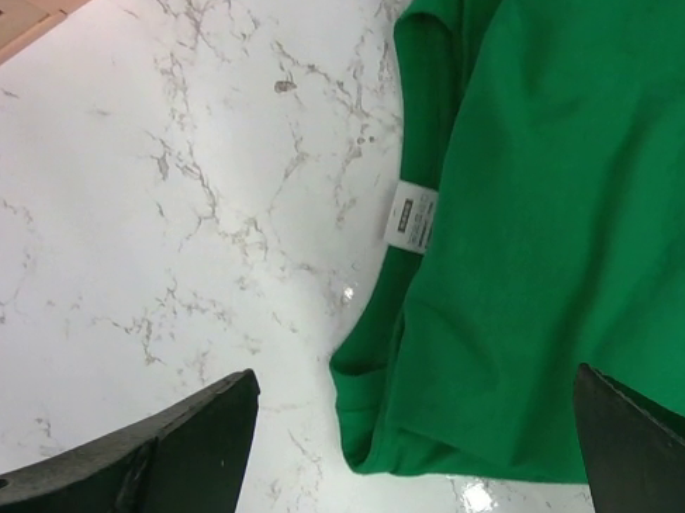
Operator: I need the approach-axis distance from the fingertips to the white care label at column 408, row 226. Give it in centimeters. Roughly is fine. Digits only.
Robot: 13
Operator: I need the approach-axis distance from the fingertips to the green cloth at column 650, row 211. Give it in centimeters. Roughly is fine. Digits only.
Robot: 12
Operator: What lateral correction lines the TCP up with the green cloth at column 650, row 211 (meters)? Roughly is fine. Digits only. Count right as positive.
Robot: +0.11
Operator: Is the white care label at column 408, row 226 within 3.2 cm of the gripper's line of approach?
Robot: nope
